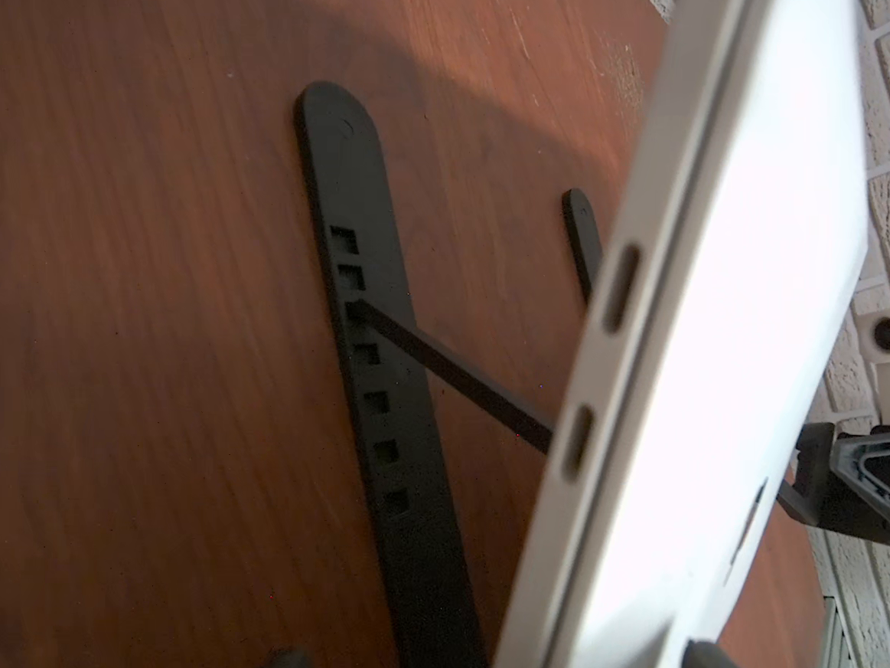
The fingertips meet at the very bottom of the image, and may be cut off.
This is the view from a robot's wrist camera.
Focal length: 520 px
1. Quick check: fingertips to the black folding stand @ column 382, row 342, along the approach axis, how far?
roughly 3.2 inches
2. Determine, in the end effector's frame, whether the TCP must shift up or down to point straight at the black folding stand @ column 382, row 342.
up
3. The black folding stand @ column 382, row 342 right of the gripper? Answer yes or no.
no
